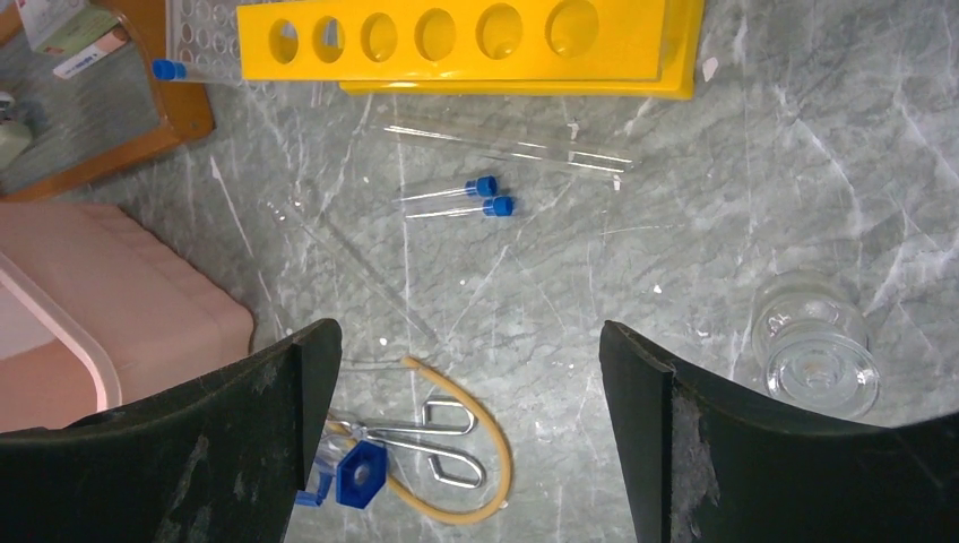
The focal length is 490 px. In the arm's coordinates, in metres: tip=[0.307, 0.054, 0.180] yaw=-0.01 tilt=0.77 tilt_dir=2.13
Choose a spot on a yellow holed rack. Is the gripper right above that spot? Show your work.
Yellow holed rack: pixel (417, 45)
Going straight down, the gripper lands at: (612, 238)
Offset right in the image ≈ -0.071 m
Offset up in the image ≈ 0.099 m
Image right, in the arm's axes = (cos(yaw), sin(yaw)) = (cos(-0.01), sin(-0.01)) = (1.000, -0.010)
Image up, in the arm's axes = (-sin(yaw), cos(yaw)) = (0.010, 1.000)
Move = offset right * image right + offset up * image up = -0.071 * (1.000, -0.010) + 0.099 * (0.010, 1.000) = (-0.070, 0.100) m
New position = tip + move = (0.307, 0.054) + (-0.070, 0.100) = (0.237, 0.154) m
Distance to move = sqrt((-0.070)^2 + 0.100^2) = 0.122 m
Lined up (within 0.02 m)? 0.122 >= 0.02, so no
